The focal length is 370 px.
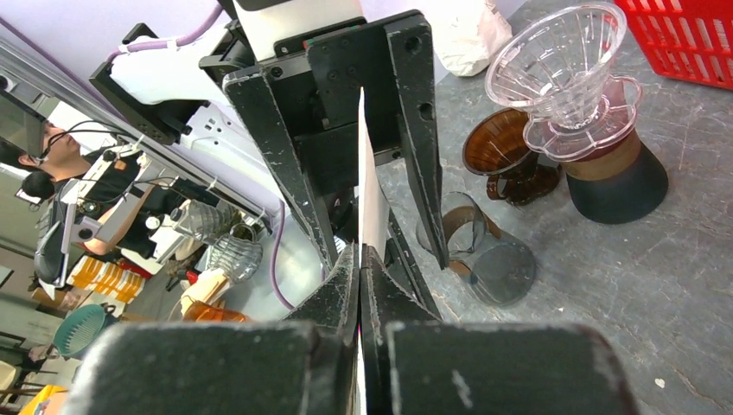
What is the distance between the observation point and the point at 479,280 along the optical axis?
405 mm

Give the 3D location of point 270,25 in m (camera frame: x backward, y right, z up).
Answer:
(-0.182, -0.047, 0.090)

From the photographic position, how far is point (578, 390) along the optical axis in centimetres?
3.0

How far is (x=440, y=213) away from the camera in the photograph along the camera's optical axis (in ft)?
0.627

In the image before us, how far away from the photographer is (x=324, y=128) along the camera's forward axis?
0.689 feet

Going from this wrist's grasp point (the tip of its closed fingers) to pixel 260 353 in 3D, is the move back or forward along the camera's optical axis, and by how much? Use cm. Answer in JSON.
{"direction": "back", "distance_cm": 11.7}

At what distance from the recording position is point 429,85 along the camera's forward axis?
18.1 centimetres

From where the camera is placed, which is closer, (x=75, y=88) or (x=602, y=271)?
(x=602, y=271)

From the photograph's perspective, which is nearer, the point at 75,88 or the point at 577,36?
the point at 577,36

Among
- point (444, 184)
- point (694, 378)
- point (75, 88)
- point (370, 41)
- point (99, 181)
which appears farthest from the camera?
point (99, 181)

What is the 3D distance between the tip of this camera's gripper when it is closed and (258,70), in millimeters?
98

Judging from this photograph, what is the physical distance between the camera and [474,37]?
0.639 metres

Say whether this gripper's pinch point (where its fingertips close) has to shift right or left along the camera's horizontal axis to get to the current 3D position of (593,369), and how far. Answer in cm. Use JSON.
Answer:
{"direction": "right", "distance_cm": 2.1}

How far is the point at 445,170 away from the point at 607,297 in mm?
319

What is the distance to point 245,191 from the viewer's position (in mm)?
918

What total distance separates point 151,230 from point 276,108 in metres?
1.414

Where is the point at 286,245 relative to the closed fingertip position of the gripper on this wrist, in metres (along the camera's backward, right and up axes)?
(-0.703, -0.177, -0.067)

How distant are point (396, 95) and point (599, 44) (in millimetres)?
213

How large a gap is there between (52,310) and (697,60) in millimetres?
4393

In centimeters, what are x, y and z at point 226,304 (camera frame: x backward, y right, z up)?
(-89.2, -33.2, -23.2)

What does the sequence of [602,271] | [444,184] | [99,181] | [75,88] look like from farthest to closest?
[99,181] → [75,88] → [444,184] → [602,271]

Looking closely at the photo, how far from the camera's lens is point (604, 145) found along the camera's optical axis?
1.000ft

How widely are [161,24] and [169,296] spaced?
323.8 centimetres

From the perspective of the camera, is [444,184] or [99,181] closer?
[444,184]

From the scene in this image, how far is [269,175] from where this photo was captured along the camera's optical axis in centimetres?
53.6

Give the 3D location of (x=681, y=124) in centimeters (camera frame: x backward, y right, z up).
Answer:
(-40.3, 34.6, 9.2)

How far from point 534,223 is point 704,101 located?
0.216 metres
